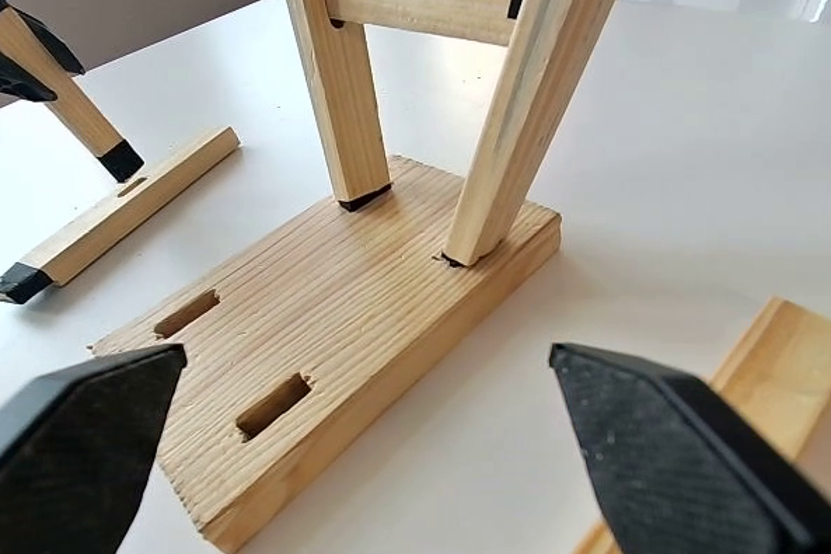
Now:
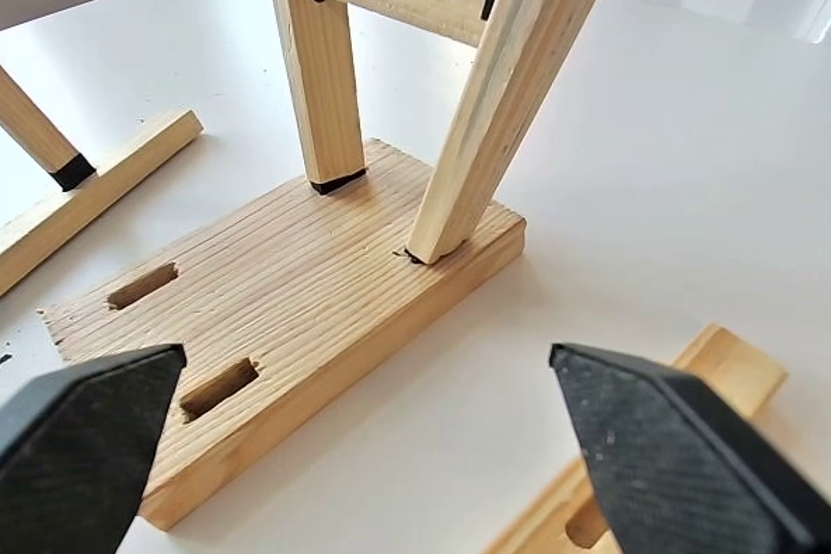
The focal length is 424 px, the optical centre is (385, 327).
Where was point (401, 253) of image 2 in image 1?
[439, 257]
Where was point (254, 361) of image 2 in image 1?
[305, 375]
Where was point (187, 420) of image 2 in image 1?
[244, 439]
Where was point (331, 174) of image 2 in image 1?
[358, 191]
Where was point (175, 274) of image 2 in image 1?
[217, 300]
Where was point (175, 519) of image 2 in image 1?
[241, 542]
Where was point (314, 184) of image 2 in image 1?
[342, 202]
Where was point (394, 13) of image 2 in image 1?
[417, 25]
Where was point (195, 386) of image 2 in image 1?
[249, 405]
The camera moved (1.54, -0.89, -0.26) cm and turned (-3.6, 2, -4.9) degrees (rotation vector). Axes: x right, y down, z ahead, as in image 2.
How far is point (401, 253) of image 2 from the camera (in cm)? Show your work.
In image 1: (439, 257)
Lens distortion: small
Corrected for the turn = (439, 257) rotated by (3.6, -2, 4.9) degrees = (432, 234)
Parallax in x = 432 − 401 = 31 px
Pixels from centre = 432 − 385 = 47 px
Depth = (focal length × move right − pixels from centre × move ahead) / parallax = (424 × 1.54 − 47 × (-0.26)) / 31 = (652.96 − (-12.22)) / 31 = 665.18 / 31 = 21.5 cm
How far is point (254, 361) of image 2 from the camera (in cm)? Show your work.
In image 1: (305, 375)
Lens distortion: small
Corrected for the turn = (305, 375) rotated by (3.6, -2, 4.9) degrees = (287, 341)
Parallax in x = 287 − 254 = 33 px
Pixels from centre = 287 − 385 = -98 px
Depth = (focal length × move right − pixels from centre × move ahead) / parallax = (424 × 1.54 − (-98) × (-0.26)) / 33 = (652.96 − 25.48) / 33 = 627.48 / 33 = 19.0 cm
